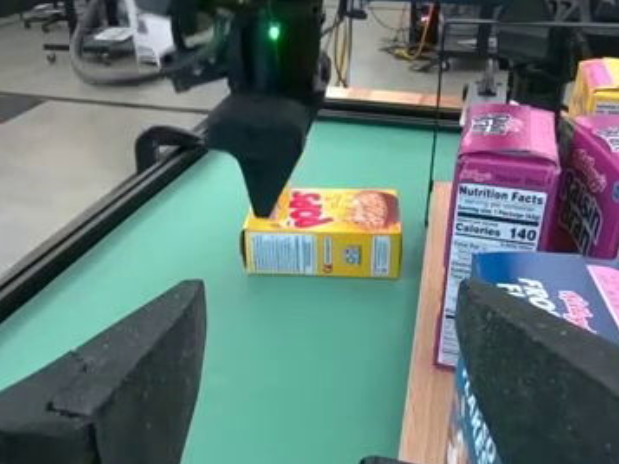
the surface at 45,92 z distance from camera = 2972 millimetres
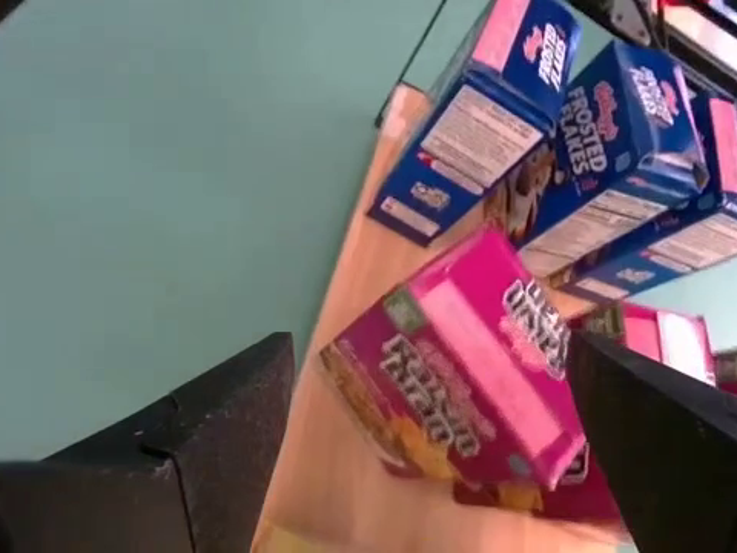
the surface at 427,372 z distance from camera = 153 millimetres
